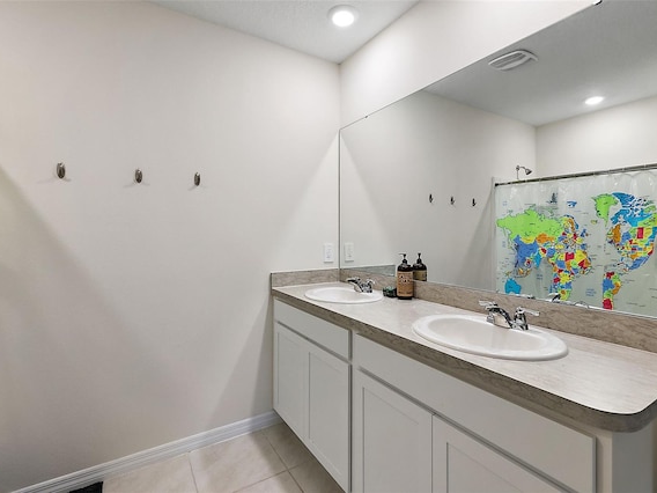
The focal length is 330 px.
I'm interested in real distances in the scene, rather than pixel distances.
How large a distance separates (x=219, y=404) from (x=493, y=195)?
1.87 meters

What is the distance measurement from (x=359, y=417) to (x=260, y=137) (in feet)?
5.39

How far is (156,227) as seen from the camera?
1795mm

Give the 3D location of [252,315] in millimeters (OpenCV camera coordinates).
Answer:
(-467, 426, 2075)

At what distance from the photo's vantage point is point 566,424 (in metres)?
0.72

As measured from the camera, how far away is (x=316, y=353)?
64.3 inches

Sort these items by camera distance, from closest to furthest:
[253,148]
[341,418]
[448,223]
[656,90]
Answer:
[656,90], [341,418], [448,223], [253,148]

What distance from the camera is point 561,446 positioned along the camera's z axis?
717mm

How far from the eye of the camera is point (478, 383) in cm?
90

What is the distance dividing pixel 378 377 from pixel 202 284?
1161 millimetres

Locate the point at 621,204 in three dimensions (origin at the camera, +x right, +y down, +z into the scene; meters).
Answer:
(0.96, -0.14, 1.07)

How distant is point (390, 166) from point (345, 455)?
5.11ft

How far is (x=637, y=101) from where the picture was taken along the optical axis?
1037 mm

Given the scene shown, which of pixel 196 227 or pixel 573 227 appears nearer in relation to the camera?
pixel 573 227

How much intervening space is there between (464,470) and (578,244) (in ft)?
2.83

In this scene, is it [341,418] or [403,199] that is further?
[403,199]

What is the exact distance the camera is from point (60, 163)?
1577 mm

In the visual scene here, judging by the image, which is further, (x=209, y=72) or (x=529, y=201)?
(x=209, y=72)

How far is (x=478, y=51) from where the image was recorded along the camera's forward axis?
1485 millimetres

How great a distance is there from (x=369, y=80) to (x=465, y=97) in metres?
0.73

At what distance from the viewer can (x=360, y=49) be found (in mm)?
2158

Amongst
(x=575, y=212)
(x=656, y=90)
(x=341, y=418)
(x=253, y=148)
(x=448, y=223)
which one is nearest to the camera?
(x=656, y=90)

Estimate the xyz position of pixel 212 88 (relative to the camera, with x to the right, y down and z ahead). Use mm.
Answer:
(-667, -908, 1934)
